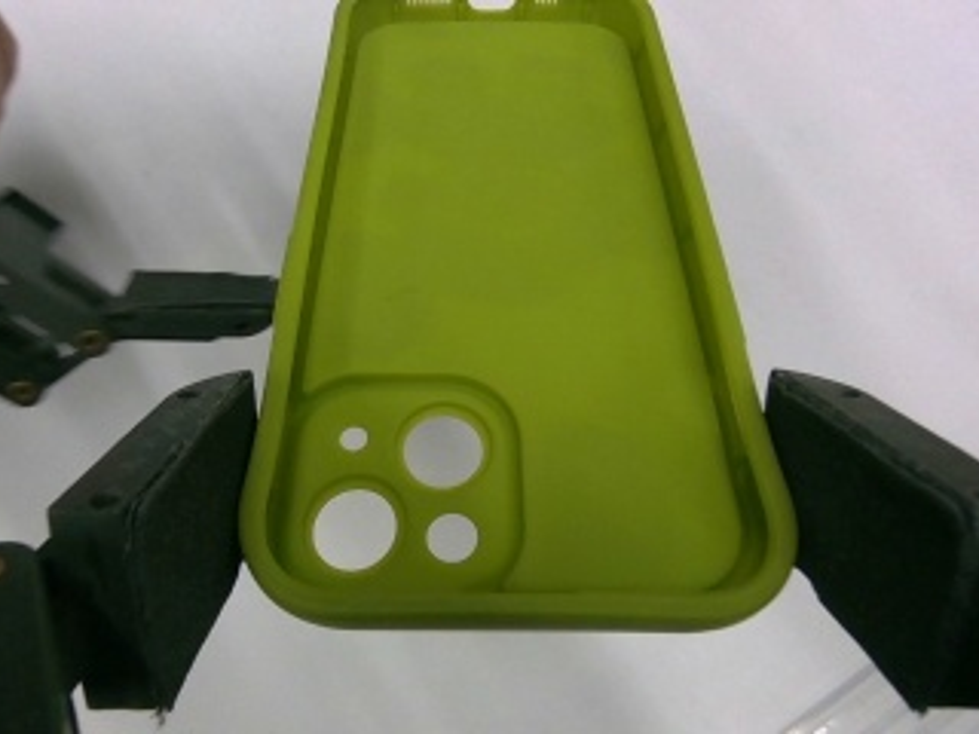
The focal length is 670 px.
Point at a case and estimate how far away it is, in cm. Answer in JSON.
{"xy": [524, 276], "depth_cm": 12.4}
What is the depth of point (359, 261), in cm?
12.4
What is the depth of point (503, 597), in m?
0.08
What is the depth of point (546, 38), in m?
0.18
